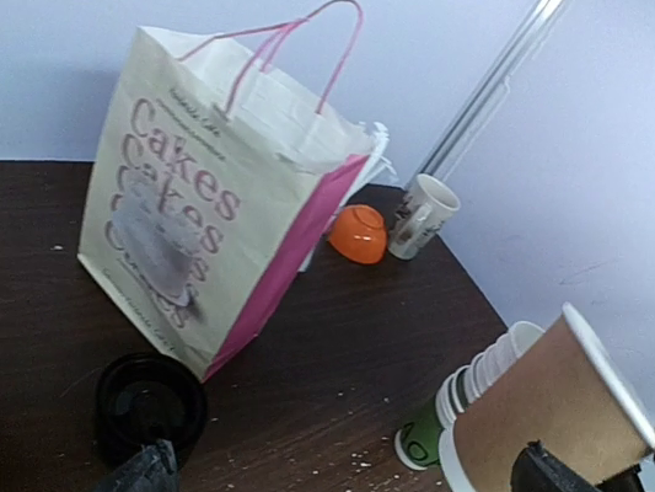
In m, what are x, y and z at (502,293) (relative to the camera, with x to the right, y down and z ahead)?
(0.378, 0.101, 0.837)

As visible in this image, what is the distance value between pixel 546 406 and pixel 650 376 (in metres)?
0.679

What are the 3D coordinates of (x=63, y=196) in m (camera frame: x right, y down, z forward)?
(-0.356, -0.070, 0.478)

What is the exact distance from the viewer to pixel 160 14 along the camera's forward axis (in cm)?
46.2

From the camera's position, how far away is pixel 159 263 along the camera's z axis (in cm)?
35.1

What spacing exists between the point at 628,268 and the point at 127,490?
2.663ft

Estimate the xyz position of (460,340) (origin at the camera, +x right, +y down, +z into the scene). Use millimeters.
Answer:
(224, 158, 659)

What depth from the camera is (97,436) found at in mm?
306

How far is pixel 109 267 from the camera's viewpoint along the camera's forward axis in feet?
1.315

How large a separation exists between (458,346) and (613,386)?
54.2 cm

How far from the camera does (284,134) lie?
376mm

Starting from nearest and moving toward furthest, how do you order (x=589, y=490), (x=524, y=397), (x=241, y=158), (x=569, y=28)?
(x=589, y=490) → (x=524, y=397) → (x=241, y=158) → (x=569, y=28)

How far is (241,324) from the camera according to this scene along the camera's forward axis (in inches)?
13.59

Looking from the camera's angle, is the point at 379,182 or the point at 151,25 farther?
the point at 379,182

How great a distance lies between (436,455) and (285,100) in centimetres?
39.5

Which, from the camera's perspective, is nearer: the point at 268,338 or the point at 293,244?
the point at 293,244

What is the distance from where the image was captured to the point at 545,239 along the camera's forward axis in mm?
759

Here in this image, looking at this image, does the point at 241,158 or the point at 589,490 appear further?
the point at 241,158

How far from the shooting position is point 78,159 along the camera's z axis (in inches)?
21.60

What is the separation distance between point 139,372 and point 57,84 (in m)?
0.418

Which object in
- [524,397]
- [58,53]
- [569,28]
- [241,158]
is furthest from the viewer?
[569,28]

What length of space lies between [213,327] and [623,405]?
303mm

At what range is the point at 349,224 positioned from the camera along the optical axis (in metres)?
0.672
